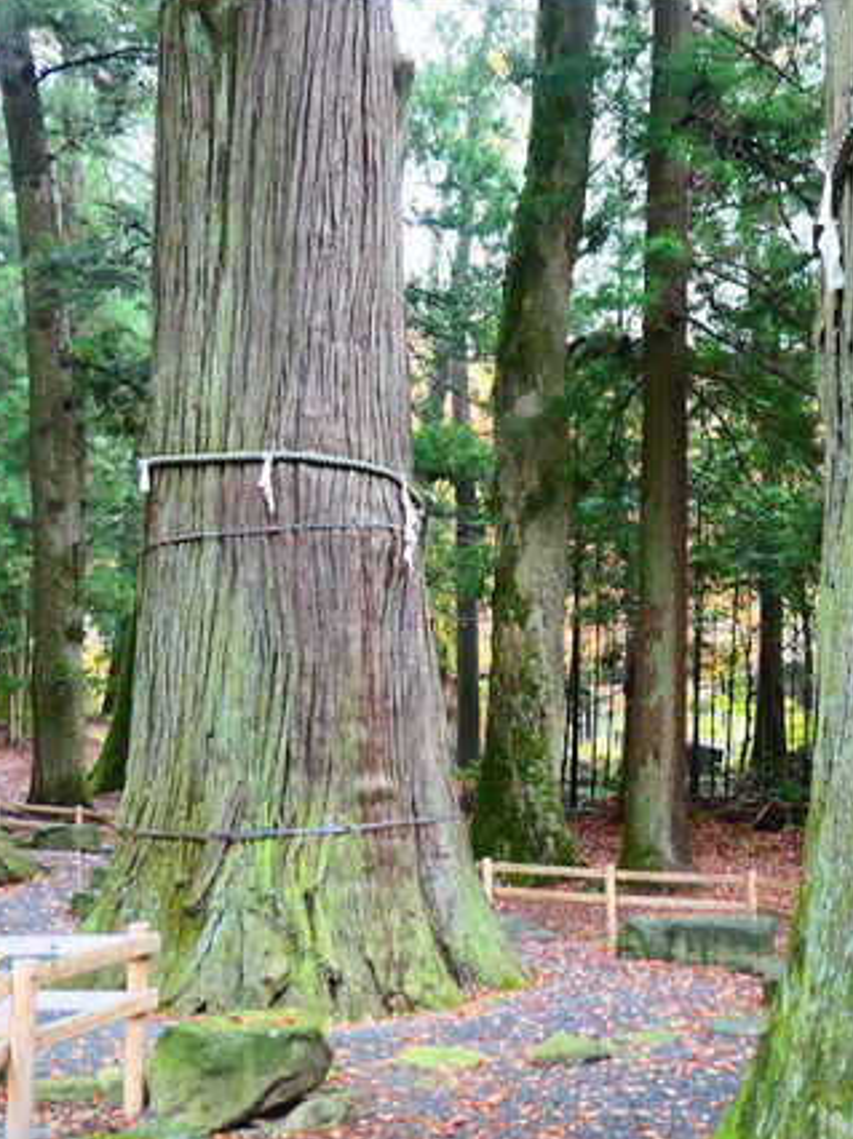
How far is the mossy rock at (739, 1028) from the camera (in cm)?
673.4
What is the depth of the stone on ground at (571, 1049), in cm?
589.1
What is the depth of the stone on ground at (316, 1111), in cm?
487.1
